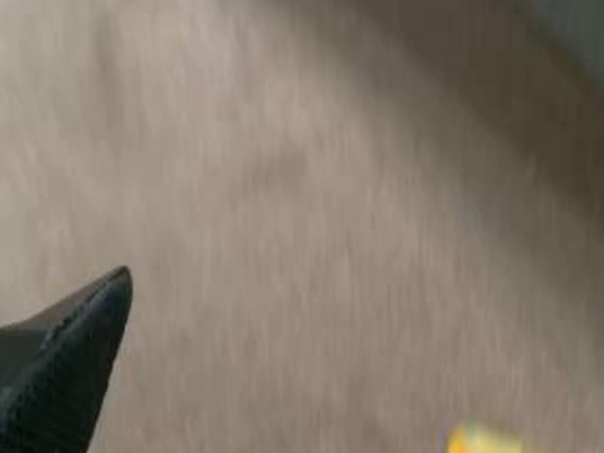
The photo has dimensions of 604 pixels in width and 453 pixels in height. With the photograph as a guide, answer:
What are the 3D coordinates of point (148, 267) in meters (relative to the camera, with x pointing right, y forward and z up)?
(-0.108, 0.392, -0.022)

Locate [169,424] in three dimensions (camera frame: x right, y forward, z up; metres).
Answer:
(-0.079, 0.327, -0.089)

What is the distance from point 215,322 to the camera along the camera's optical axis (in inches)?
14.33

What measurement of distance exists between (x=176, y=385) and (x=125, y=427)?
1.35 inches

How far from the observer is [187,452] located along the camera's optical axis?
1.040ft

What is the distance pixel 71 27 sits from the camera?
1.705 ft

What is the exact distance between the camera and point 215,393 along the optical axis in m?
0.334

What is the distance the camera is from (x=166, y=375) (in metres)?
0.343

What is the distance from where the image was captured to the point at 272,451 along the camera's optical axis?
1.024 ft

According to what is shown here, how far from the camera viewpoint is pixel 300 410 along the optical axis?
0.323 meters

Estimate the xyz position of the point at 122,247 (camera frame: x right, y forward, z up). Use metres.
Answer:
(-0.129, 0.404, -0.012)

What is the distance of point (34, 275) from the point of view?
1.280ft

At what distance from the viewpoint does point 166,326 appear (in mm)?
365
